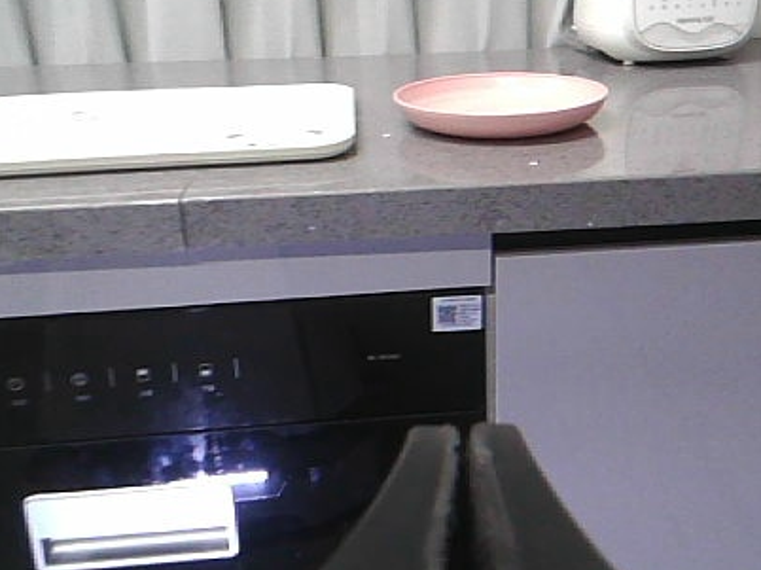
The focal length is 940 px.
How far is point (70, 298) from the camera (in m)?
0.697
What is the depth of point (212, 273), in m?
0.741
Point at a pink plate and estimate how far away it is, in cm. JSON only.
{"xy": [451, 95], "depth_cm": 93.1}
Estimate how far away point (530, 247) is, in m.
0.754
